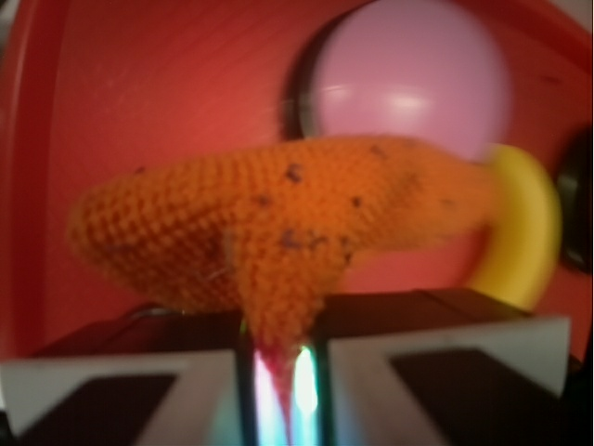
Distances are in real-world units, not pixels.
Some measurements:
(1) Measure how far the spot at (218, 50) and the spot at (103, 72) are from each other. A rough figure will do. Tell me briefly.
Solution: Around 5 centimeters.
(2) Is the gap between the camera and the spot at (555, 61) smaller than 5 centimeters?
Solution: no
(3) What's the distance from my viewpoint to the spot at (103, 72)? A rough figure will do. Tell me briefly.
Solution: Close to 12 centimeters.
